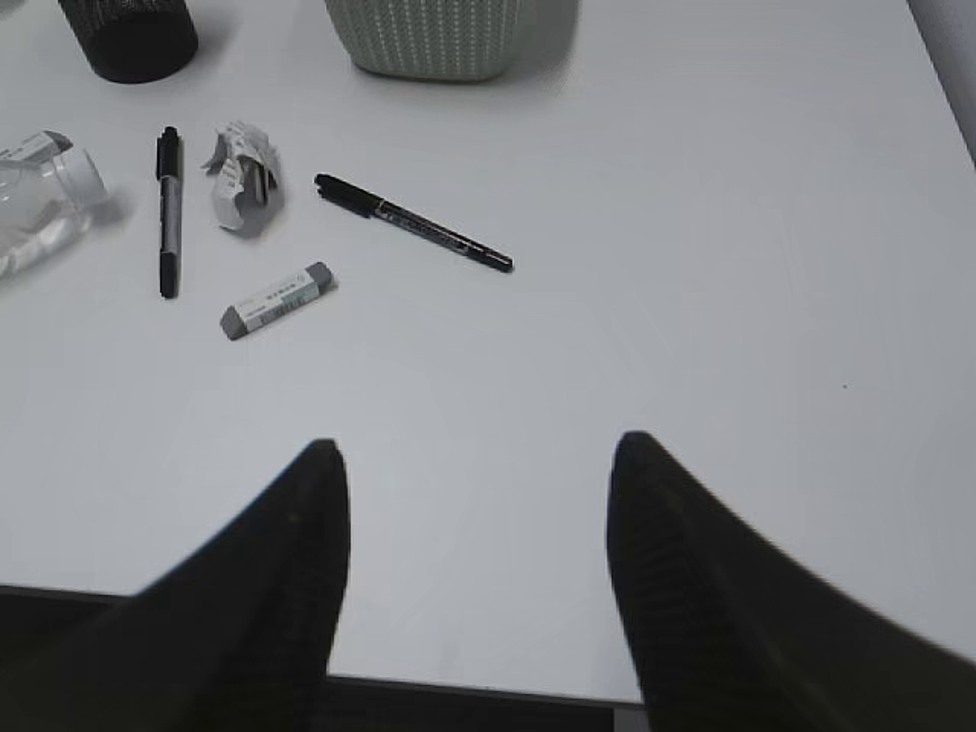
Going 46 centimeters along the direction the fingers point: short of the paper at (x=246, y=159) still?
no
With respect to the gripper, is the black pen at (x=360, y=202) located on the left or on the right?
left
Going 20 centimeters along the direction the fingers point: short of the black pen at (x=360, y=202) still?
yes
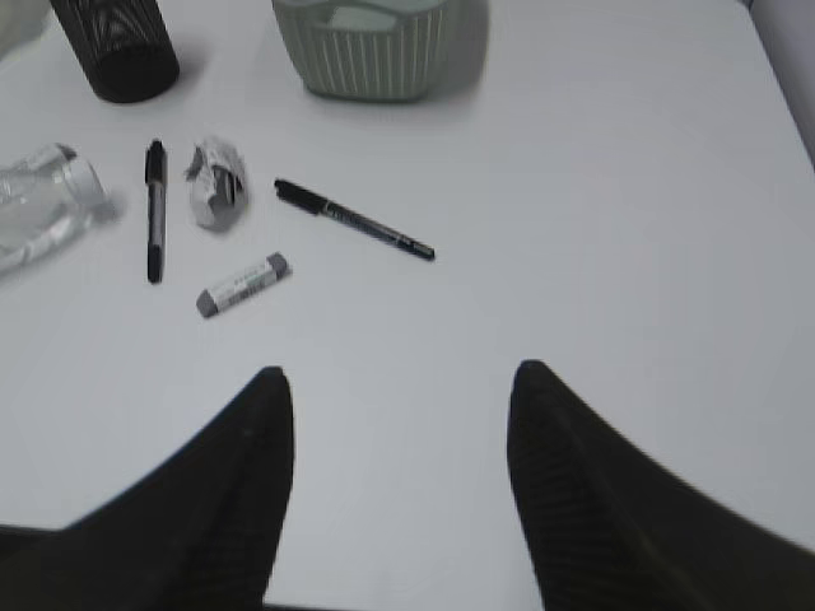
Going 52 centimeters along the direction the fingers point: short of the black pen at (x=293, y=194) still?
no
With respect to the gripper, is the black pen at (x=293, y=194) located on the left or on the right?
left
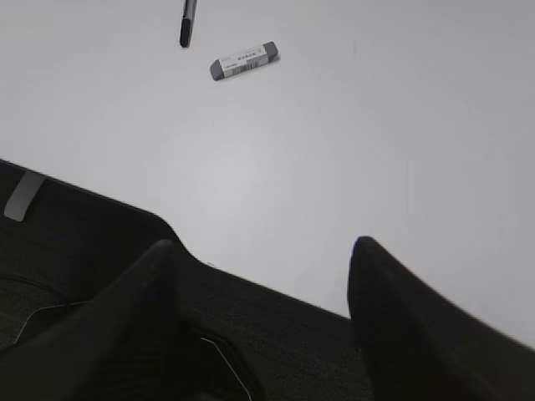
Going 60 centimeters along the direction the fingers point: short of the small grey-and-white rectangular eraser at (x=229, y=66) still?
no
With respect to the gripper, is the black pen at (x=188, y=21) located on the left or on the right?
left
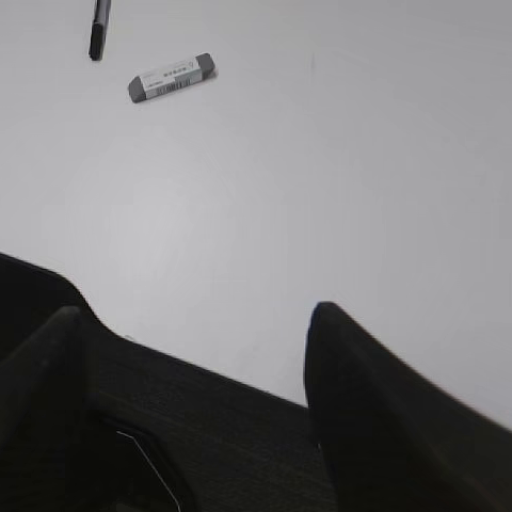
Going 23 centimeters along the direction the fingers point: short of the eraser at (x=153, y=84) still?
yes
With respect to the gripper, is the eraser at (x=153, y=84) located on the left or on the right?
left
